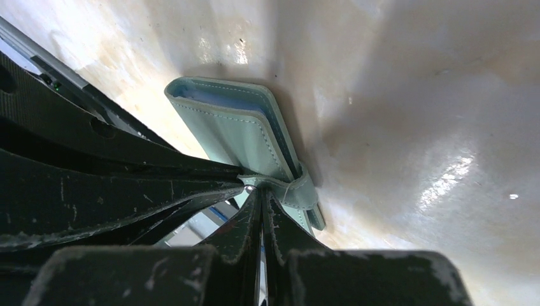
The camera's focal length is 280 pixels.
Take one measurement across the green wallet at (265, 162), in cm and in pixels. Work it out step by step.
True size ~ 10.4 cm
Opposite edges: (207, 78), (311, 227)
Size in the image = sqrt((311 - 207)**2 + (227 - 78)**2) = 182 px
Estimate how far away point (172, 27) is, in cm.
12.7
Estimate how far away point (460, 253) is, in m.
0.107
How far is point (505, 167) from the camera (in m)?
0.071
